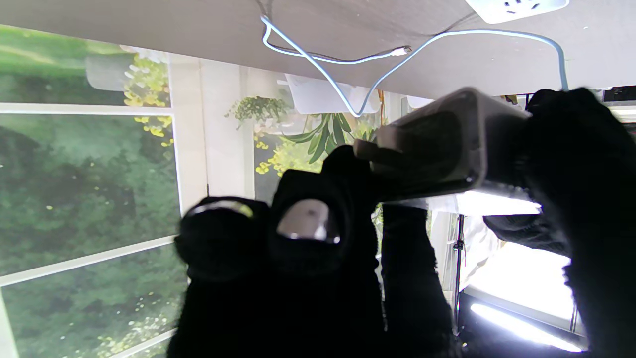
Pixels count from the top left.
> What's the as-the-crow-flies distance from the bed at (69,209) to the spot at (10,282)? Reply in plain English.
I can't see the bed here.
